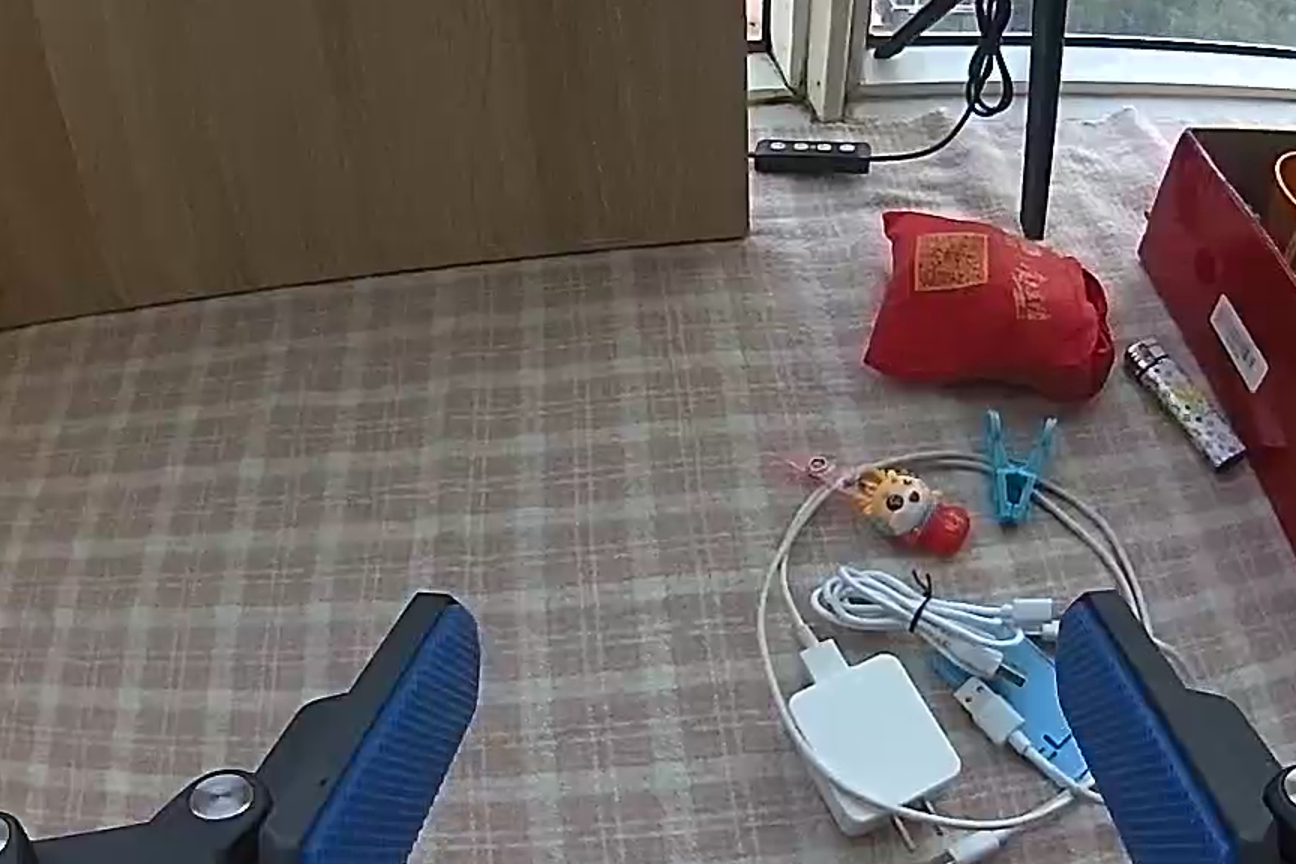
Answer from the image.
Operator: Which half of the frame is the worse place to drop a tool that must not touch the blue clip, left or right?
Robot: right
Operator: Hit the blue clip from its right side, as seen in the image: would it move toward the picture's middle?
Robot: yes
